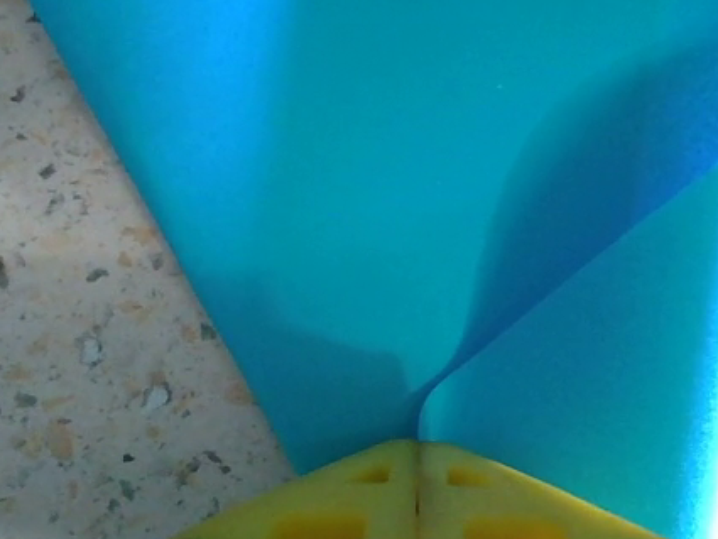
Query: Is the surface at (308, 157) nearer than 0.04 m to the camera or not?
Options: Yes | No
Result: No
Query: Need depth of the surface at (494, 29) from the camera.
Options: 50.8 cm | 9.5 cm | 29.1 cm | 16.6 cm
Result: 9.5 cm
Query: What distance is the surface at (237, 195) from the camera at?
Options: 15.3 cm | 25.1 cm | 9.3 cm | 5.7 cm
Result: 9.3 cm
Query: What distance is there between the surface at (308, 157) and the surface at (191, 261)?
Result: 2.2 cm
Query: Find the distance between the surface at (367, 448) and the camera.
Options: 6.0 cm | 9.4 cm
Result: 9.4 cm
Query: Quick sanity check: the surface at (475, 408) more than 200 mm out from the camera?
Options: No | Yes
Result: No
